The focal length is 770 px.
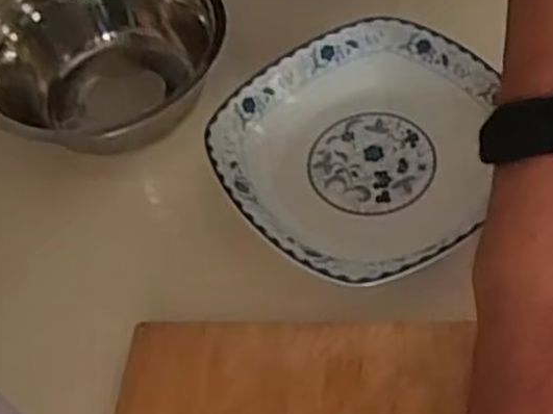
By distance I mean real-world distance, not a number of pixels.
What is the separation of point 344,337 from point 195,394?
8.5cm

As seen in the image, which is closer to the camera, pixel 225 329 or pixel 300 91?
pixel 225 329

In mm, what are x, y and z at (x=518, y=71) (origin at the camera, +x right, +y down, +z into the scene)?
(93, -53, 292)

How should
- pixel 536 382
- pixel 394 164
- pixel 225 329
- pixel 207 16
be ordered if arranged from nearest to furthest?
pixel 536 382, pixel 225 329, pixel 394 164, pixel 207 16

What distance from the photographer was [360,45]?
548 mm

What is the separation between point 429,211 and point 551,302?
22.9 centimetres

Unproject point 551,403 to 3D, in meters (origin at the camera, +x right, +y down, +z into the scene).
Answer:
(0.091, 0.065, 0.245)

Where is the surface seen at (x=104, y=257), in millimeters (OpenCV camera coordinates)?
(-118, 36, 568)

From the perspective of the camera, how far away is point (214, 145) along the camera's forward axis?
50.2 cm

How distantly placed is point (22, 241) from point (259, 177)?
17.9cm

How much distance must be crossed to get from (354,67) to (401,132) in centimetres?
6.2

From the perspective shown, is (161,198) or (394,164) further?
(161,198)

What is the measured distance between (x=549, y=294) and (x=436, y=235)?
0.716 feet

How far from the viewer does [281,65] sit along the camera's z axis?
53.7cm

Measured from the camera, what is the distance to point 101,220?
57.3 cm

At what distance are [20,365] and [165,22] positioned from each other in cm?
26.1

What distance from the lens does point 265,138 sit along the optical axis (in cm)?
51.8

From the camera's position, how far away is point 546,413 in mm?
245

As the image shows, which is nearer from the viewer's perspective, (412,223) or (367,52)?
(412,223)

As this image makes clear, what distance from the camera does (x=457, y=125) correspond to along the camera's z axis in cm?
51.5

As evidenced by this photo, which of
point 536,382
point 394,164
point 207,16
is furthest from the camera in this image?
point 207,16

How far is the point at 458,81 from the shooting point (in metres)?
0.519

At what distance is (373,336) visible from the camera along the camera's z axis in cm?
42.2
